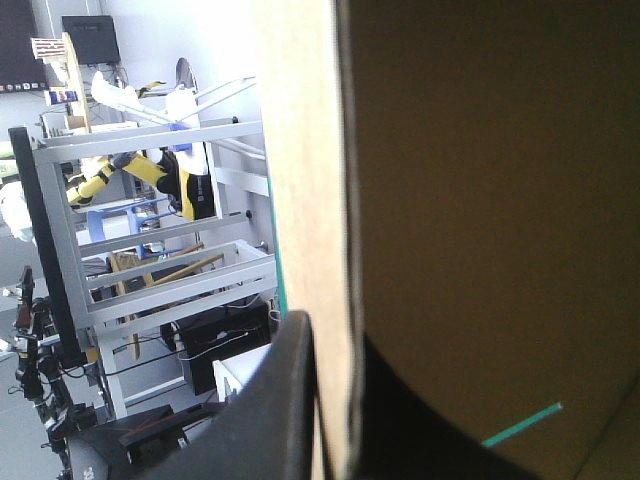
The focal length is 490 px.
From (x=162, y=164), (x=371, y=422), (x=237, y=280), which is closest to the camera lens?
(x=371, y=422)

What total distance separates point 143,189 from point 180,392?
2.009 meters

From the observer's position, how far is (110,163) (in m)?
3.582

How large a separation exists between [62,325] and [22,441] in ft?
4.536

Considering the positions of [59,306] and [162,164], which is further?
[162,164]

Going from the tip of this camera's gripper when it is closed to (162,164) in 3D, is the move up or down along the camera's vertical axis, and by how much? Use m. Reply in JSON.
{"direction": "up", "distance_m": 0.410}

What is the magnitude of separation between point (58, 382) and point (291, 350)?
2.534 metres

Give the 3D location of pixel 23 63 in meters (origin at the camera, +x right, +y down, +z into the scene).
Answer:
(-2.354, -1.224, 4.020)

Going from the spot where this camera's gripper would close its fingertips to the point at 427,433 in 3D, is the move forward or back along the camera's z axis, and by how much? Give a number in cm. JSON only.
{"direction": "back", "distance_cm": 5.2}

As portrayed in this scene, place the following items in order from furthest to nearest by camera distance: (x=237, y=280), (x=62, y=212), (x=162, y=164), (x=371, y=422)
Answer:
(x=162, y=164) > (x=237, y=280) > (x=62, y=212) > (x=371, y=422)

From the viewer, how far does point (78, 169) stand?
3532 millimetres

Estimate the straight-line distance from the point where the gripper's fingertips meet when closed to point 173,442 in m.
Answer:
1.994

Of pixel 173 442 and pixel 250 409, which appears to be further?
pixel 173 442

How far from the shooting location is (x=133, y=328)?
2.299 meters

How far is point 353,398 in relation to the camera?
79 millimetres

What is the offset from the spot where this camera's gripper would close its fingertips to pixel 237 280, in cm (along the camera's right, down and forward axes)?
(-40.3, 30.1, 239.9)

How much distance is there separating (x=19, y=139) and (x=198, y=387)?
59.14 inches

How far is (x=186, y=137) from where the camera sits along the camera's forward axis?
2.143 m

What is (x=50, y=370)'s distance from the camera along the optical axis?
217.9 cm

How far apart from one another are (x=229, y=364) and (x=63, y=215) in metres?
0.949

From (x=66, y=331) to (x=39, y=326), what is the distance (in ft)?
1.331

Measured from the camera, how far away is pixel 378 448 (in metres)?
0.064

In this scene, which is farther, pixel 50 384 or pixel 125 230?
pixel 125 230

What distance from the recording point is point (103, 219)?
379.7 centimetres

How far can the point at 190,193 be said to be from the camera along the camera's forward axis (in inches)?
137.84

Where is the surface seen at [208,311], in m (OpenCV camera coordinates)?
(-0.586, 0.524, 2.693)

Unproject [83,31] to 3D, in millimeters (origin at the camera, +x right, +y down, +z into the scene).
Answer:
(-1878, -1486, 4032)
